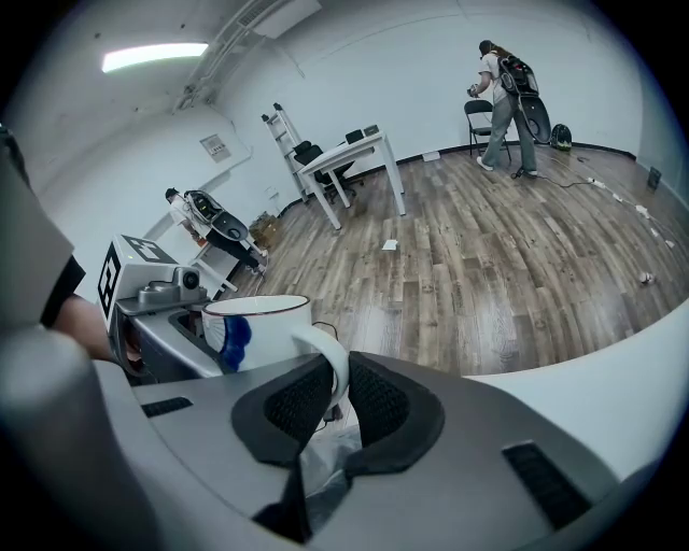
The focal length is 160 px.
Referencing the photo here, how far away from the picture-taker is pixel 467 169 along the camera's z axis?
5.018 feet

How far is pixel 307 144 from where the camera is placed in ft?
7.653

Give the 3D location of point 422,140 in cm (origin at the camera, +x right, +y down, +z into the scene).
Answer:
(134.0, -218.0, 206.9)

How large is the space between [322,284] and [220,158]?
11.230 ft

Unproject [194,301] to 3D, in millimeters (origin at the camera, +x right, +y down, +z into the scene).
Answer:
(-149, 29, 132)

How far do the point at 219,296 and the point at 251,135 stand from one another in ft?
11.023

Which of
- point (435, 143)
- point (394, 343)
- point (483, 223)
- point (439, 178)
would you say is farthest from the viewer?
point (435, 143)

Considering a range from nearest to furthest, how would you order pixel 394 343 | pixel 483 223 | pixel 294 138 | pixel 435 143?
1. pixel 394 343
2. pixel 483 223
3. pixel 435 143
4. pixel 294 138

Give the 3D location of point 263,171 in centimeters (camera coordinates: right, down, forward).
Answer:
(-179.1, -235.3, 321.2)

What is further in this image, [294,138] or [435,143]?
[294,138]

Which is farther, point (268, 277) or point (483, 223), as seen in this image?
point (268, 277)

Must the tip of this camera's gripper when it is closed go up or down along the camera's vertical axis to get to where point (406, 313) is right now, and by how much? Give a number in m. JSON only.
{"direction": "down", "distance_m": 0.180}

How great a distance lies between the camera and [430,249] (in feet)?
3.579

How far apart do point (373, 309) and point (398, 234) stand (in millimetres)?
729

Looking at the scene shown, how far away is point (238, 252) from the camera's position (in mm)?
2053

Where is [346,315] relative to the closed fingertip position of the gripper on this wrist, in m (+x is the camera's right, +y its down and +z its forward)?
(0.043, 0.232, 0.961)

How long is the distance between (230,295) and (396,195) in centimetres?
250.9

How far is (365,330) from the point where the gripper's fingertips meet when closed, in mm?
891

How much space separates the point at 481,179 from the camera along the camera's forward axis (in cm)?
131.0

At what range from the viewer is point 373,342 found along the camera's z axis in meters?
0.864

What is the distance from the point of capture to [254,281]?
2.067 meters

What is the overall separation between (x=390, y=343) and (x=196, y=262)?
261.5 centimetres

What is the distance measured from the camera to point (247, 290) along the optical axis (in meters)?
2.017

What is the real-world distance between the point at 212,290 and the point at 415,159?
3.987 meters

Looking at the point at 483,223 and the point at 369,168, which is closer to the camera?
the point at 483,223

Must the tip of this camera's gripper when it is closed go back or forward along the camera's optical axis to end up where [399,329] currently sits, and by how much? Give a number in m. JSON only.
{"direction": "forward", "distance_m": 0.736}

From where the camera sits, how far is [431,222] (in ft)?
4.121
